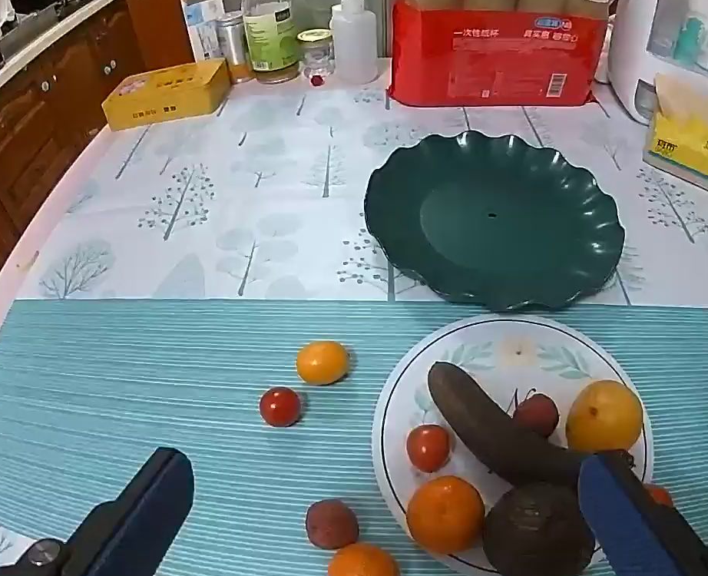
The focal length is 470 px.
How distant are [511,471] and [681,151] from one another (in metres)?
0.45

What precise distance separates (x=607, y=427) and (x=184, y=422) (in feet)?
0.95

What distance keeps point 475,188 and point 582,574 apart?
35.9 cm

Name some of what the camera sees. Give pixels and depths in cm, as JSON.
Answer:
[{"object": "white floral plate", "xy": [537, 350], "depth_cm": 33.9}, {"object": "dark banana", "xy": [491, 423], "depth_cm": 27.3}, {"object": "small orange", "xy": [322, 363], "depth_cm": 31.7}, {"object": "mandarin", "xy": [445, 513], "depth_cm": 23.5}, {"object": "avocado", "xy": [537, 534], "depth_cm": 20.2}, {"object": "lychee", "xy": [332, 523], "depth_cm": 24.4}]

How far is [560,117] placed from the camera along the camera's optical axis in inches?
22.22

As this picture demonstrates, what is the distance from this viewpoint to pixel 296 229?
0.44m

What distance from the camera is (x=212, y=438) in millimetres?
312

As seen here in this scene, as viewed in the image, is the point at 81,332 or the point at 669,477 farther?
the point at 81,332

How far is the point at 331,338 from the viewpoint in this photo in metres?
0.36

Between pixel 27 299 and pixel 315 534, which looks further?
pixel 27 299

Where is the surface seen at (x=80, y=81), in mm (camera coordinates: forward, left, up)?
(1467, 1053, 803)

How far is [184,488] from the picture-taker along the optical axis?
0.338 feet

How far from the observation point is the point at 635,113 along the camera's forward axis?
0.55 meters

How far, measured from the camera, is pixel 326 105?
0.60 m

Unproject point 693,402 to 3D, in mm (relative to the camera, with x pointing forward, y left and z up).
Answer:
(294, -266, -86)

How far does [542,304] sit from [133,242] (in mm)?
394

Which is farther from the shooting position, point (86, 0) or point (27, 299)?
point (86, 0)

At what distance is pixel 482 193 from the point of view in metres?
0.45
